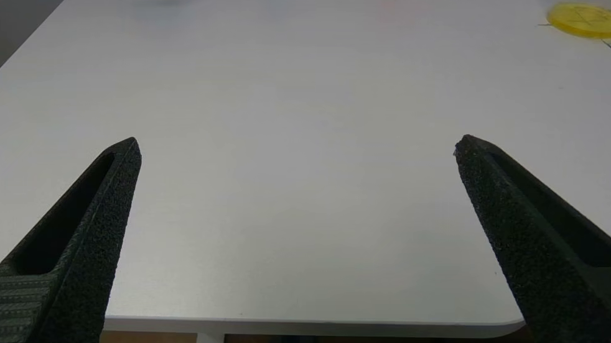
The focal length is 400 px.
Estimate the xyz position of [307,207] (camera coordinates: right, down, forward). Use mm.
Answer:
(0, 23, 259)

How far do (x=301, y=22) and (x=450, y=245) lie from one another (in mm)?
294

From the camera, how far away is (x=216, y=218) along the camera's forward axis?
250mm

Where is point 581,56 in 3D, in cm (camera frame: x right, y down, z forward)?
(25.8, -10.9, 39.5)

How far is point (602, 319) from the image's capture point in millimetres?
71

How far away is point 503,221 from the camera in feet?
0.328

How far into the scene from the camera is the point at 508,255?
0.321ft

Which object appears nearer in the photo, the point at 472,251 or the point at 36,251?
the point at 36,251

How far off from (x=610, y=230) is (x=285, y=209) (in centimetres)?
19.7

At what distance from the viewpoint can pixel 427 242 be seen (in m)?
0.245

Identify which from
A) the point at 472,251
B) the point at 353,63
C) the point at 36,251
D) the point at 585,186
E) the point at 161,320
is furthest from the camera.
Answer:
the point at 353,63

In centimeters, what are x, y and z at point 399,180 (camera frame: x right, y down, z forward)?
(6.3, 0.6, 27.8)

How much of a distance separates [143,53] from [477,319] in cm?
35.8

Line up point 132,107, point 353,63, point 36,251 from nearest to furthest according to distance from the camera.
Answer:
point 36,251, point 132,107, point 353,63

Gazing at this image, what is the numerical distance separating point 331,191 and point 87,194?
190 millimetres

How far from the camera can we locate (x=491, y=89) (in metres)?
0.355

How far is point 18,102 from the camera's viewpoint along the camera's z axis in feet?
1.061

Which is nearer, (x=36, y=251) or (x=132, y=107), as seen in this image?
(x=36, y=251)

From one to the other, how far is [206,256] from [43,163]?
15.1 cm

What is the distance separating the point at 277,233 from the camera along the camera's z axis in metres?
0.244

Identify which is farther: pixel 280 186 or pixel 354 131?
pixel 354 131

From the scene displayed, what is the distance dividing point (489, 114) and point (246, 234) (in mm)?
220

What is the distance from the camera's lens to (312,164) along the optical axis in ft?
0.937
